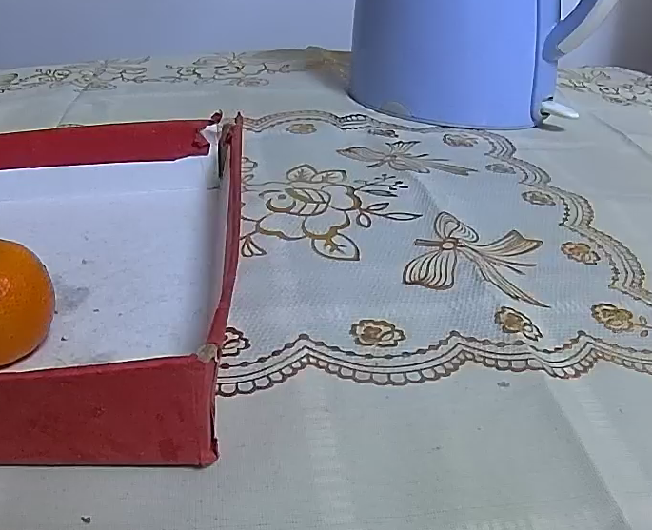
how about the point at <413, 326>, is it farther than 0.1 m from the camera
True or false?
True.
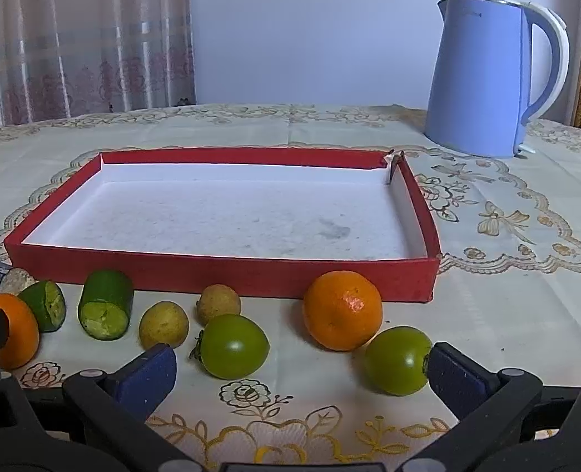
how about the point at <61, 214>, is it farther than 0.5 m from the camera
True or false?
False.
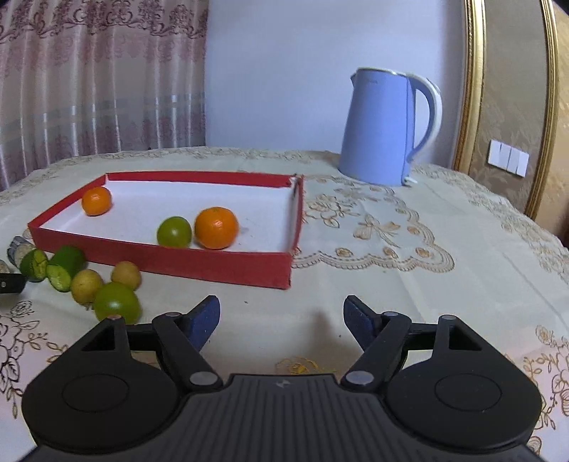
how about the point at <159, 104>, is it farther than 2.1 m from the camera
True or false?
False.
